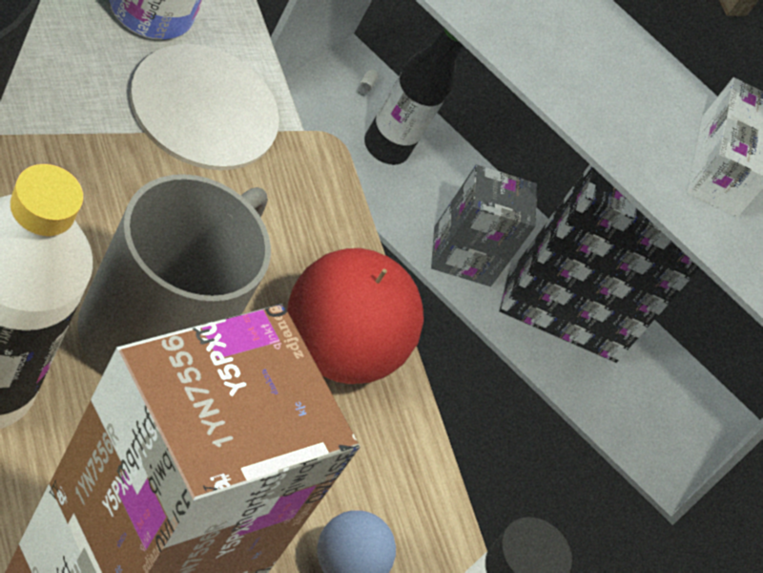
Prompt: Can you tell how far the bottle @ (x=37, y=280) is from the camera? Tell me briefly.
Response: Roughly 89.0 cm.

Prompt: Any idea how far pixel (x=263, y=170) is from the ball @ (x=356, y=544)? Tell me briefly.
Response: Roughly 26.0 cm in a straight line.

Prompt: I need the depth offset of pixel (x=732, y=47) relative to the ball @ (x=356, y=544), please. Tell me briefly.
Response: Roughly 177.2 cm farther from the camera.

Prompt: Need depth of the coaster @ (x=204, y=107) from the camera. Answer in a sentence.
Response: That's 114.6 cm.

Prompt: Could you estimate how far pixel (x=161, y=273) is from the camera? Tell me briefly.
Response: Somewhere near 106.3 cm.

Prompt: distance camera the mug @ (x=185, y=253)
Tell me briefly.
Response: Depth: 104.6 cm.

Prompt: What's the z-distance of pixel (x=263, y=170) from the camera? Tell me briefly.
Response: Estimated at 114.1 cm.

